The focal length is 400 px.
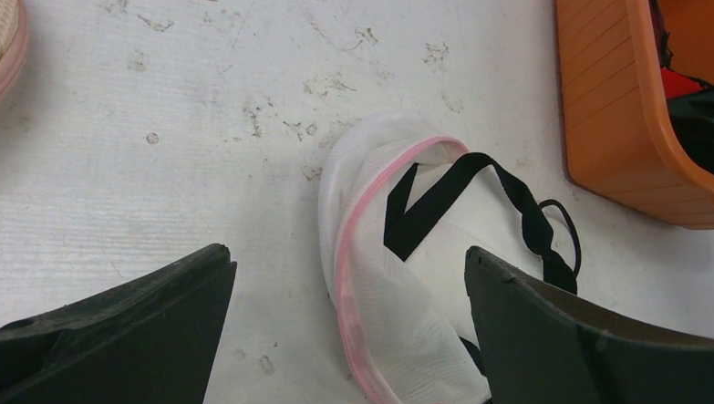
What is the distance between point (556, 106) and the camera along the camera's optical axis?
1.369 ft

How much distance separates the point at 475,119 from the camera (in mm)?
354

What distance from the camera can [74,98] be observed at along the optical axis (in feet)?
0.704

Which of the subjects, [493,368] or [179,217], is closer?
[493,368]

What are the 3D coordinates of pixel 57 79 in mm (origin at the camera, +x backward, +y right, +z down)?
(-213, -162, -66)

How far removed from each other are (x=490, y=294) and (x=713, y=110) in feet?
1.180

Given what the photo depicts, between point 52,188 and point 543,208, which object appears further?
point 543,208

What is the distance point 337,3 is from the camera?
31.8 cm

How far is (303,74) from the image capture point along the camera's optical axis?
11.21 inches

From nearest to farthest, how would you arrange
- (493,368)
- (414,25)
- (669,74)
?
(493,368) < (414,25) < (669,74)

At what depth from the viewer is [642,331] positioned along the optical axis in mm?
71

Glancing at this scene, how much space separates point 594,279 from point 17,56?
44.5 cm

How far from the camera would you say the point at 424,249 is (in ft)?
0.781

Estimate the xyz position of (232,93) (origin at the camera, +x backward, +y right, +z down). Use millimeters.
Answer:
(-256, -81, -70)

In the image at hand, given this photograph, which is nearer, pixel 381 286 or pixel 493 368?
pixel 493 368

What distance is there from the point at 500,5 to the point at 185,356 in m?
0.447

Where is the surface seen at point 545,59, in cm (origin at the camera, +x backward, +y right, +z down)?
(-43.1, 20.7, -15.6)

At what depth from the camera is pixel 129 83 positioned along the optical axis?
229 millimetres

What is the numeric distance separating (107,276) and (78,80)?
0.110 metres

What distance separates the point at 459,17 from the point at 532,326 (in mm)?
364

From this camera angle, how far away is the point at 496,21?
409 millimetres

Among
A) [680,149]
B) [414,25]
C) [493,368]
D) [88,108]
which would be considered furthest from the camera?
[414,25]

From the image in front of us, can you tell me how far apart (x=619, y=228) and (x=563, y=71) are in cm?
17.6
